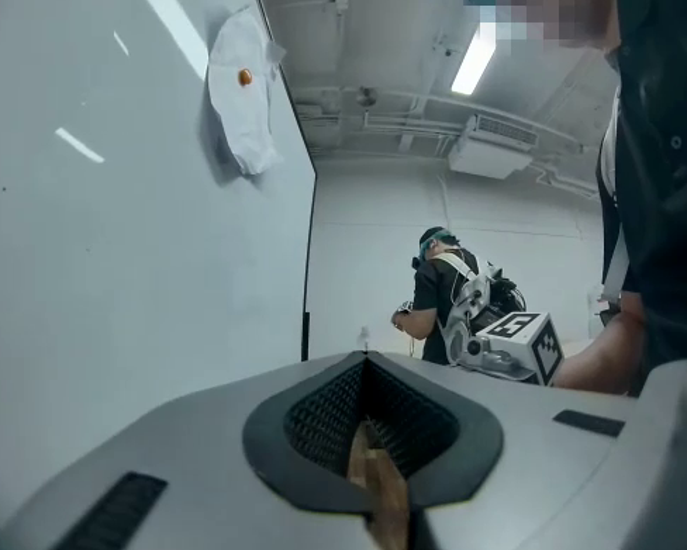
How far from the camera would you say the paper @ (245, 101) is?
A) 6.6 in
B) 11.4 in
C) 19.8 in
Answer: B
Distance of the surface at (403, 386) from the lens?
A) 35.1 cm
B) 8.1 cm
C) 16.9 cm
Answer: B
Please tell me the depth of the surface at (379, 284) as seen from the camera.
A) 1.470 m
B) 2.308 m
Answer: B
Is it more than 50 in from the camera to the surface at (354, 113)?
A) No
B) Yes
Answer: B
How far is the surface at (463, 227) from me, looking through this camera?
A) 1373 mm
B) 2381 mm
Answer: B
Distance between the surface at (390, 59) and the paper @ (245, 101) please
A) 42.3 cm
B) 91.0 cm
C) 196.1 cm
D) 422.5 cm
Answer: C
